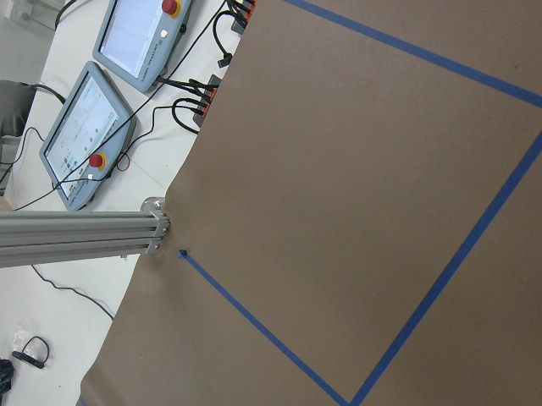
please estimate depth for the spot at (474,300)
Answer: 40 cm.
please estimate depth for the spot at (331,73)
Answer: 49 cm.
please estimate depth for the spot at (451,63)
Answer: 42 cm.
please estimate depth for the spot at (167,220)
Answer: 63 cm.
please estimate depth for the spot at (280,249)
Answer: 53 cm.
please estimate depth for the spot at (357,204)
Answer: 47 cm.
